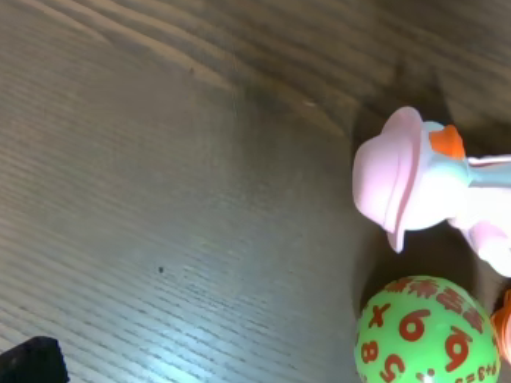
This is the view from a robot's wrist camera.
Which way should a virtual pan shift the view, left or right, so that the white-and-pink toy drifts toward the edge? left
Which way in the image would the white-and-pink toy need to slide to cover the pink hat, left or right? left
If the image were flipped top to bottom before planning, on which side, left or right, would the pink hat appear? right
